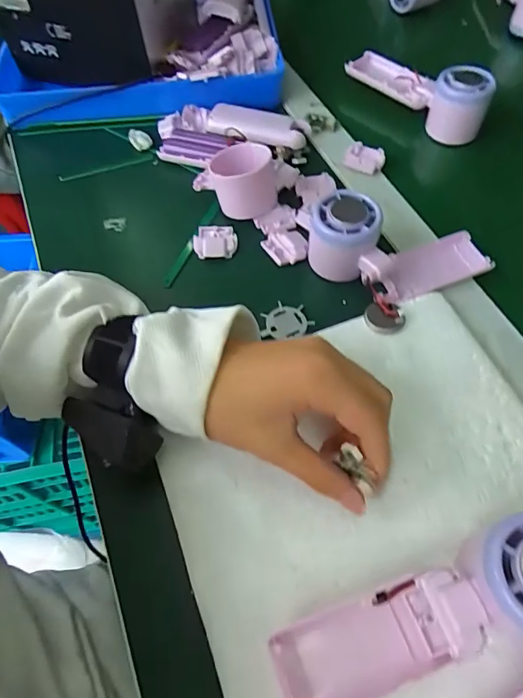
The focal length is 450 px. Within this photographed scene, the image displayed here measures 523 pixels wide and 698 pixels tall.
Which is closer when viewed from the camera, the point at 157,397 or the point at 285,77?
the point at 157,397

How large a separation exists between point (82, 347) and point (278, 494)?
0.499 ft

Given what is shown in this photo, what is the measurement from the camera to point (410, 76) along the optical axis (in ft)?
1.661

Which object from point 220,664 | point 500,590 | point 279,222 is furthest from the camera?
point 279,222

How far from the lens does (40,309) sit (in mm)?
287

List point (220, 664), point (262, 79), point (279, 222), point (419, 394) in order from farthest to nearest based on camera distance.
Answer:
point (262, 79)
point (279, 222)
point (419, 394)
point (220, 664)

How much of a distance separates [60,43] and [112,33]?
75 mm

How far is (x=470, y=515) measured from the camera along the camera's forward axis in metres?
0.270

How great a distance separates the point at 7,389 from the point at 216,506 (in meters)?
0.158

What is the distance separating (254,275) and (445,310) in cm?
16.0

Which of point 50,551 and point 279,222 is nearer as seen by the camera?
point 279,222

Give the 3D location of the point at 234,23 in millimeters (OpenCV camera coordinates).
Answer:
(-29, -347, 480)

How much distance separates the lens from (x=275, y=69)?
0.483 meters

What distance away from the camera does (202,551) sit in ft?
0.897

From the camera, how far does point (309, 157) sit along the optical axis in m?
0.471

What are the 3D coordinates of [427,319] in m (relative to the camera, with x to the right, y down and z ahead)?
(0.129, -0.023, 0.350)

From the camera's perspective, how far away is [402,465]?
0.295 meters

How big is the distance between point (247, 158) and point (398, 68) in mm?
254

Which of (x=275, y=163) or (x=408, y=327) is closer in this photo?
(x=408, y=327)

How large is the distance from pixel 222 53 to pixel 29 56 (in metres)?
0.214

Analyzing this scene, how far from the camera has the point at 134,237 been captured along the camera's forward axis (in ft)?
1.889

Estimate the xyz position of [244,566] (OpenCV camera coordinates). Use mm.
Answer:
(-10, 128, 264)

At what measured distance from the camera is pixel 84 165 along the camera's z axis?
0.509 meters
